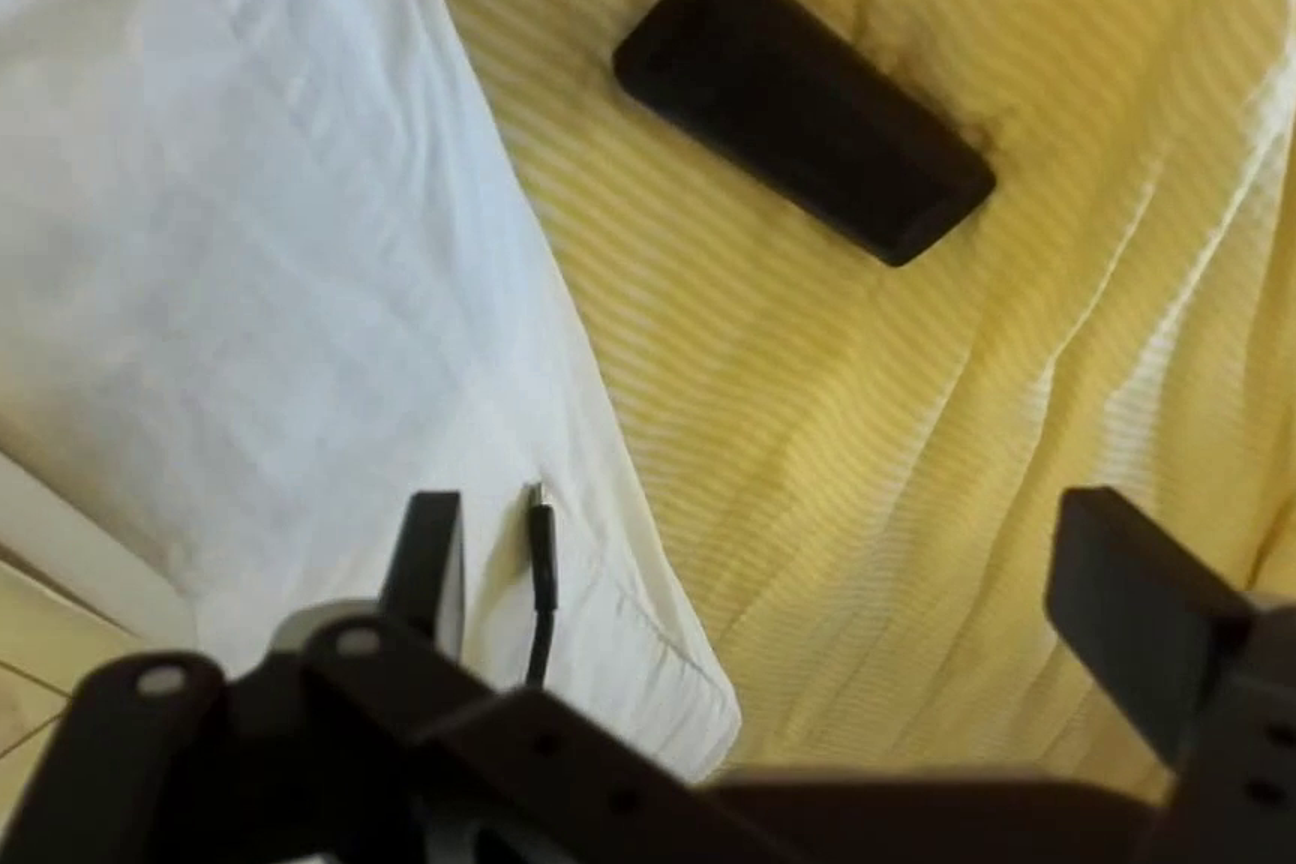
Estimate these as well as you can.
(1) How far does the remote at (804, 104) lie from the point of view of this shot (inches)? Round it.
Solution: around 15 in
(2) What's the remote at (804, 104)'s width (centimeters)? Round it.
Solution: around 5 cm
